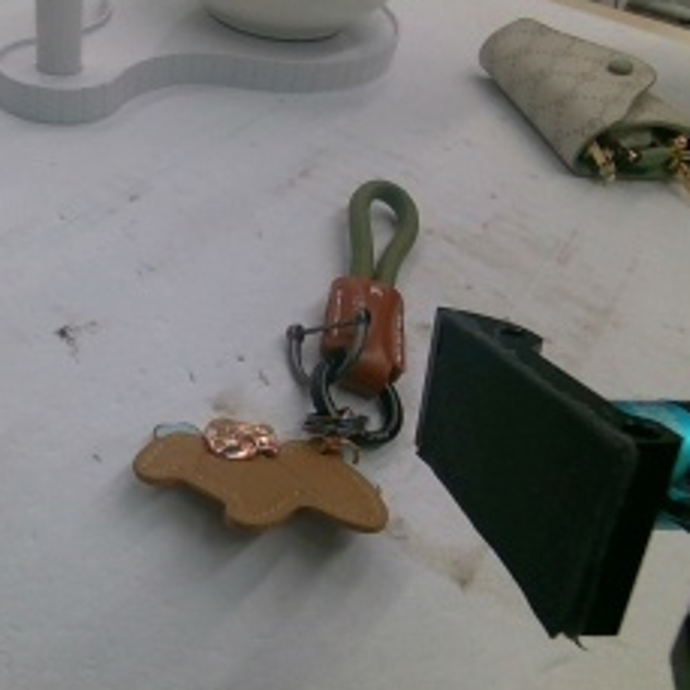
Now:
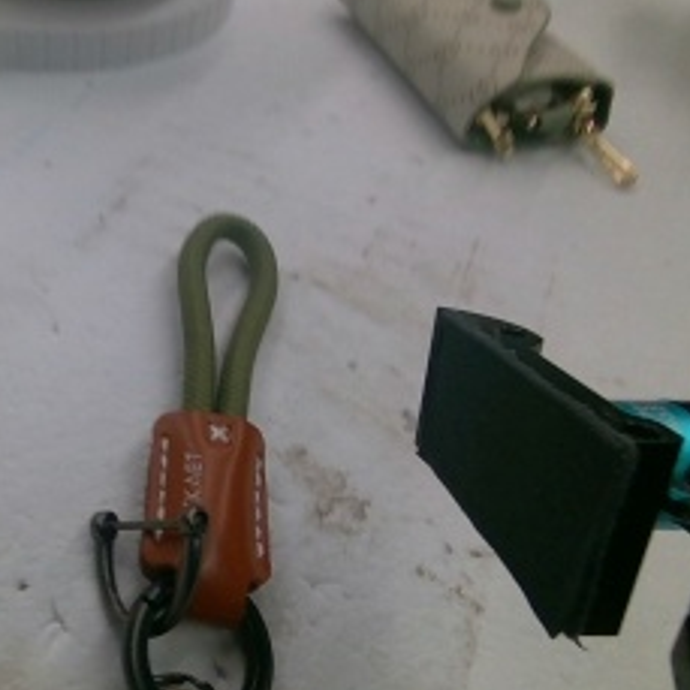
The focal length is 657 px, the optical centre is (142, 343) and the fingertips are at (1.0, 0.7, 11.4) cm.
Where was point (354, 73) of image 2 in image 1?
[487, 116]
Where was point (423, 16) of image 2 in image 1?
[549, 74]
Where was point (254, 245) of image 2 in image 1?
[403, 205]
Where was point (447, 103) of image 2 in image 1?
[562, 136]
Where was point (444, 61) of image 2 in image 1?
[562, 106]
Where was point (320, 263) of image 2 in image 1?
[450, 226]
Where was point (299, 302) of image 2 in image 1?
[432, 246]
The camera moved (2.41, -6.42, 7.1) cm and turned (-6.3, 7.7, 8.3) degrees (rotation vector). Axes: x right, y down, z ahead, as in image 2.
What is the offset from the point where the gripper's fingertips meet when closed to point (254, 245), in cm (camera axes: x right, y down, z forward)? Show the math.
In image 1: (403, 205)
Lens distortion: small
Without the rotation = (403, 205) rotated by (6.3, -7.7, -8.3) degrees = (285, 105)
Disparity in y = 105 - 245 = -140 px
Pixels from centre = 105 - 343 = -238 px
Depth = (focal length × move down - pixels from centre × move ahead) / disparity = (657 × (-6.42) - (-238) × 7.1) / (-140) = (-4217.94 - (-1689.8)) / (-140) = -2528.14 / (-140) = 18.1 cm
Right of the camera = (x - centre x) × depth / focal length = (254 - 142) × 18.1 / 657 = 3.1 cm
Down from the camera = (y - centre y) × depth / focal length = (245 - 343) × 18.1 / 657 = -2.7 cm
Offset = (right, down, depth) - fingertips = (3.1, -2.7, 18.1) - (1.0, 0.7, 11.4) = (2.1, -3.4, 6.7) cm
Between the fingers? no
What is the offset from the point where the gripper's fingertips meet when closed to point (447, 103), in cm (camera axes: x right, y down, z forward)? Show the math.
In image 1: (562, 136)
Lens distortion: small
Without the rotation = (562, 136) rotated by (6.3, -7.7, -8.3) degrees = (425, 20)
Disparity in y = 20 - 103 = -83 px
Pixels from centre = 20 - 343 = -323 px
Depth = (focal length × move down - pixels from centre × move ahead) / disparity = (657 × (-6.42) - (-323) × 7.1) / (-83) = (-4217.94 - (-2293.3)) / (-83) = -1924.64 / (-83) = 23.2 cm
Right of the camera = (x - centre x) × depth / focal length = (447 - 142) × 23.2 / 657 = 10.8 cm
Down from the camera = (y - centre y) × depth / focal length = (103 - 343) × 23.2 / 657 = -8.5 cm
Offset = (right, down, depth) - fingertips = (10.8, -8.5, 23.2) - (1.0, 0.7, 11.4) = (9.8, -9.2, 11.8) cm
Between the fingers? no
